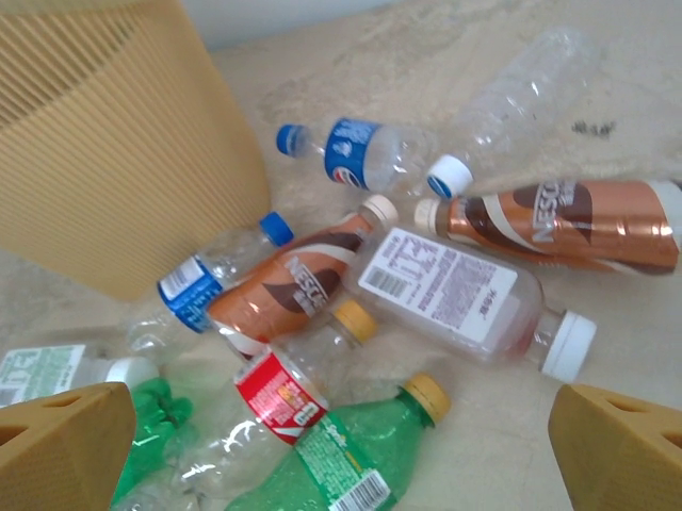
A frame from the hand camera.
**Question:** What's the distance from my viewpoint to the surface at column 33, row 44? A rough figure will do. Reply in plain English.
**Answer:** Somewhere near 21cm.

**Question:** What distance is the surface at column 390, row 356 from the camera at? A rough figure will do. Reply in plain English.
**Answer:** Roughly 30cm.

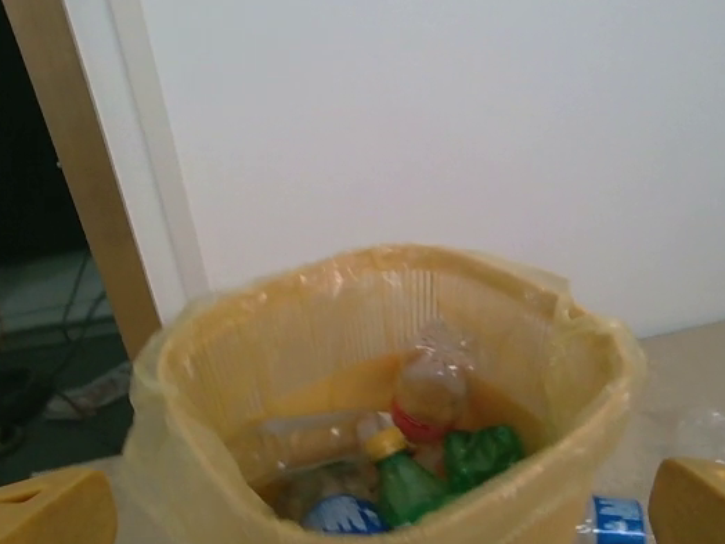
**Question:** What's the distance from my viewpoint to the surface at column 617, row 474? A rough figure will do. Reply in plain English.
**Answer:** Somewhere near 59cm.

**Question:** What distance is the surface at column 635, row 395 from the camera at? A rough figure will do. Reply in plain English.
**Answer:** Roughly 28cm.

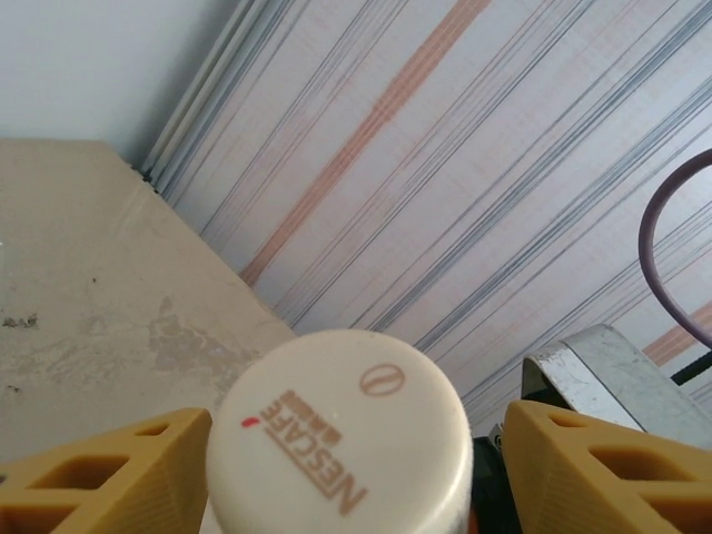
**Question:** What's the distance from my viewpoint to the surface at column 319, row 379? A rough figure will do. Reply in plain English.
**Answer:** Somewhere near 8cm.

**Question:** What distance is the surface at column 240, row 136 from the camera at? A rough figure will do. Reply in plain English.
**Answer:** Roughly 72cm.

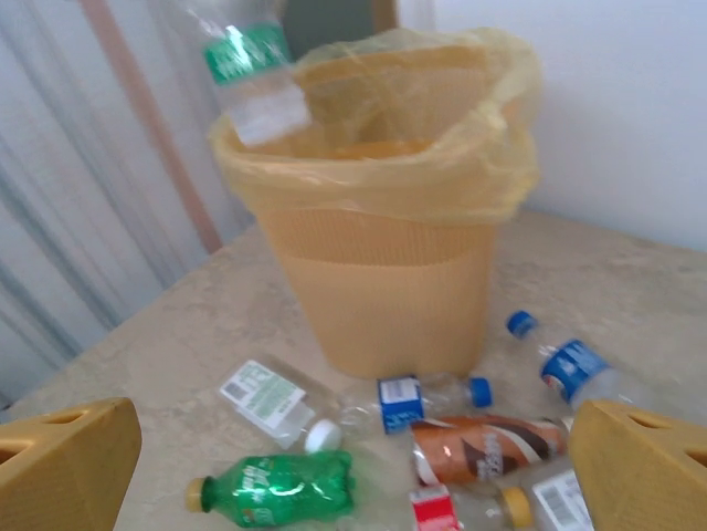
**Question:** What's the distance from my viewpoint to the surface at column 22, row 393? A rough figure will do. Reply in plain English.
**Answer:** Somewhere near 68cm.

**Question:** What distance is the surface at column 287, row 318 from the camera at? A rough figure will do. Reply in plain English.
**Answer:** Roughly 63cm.

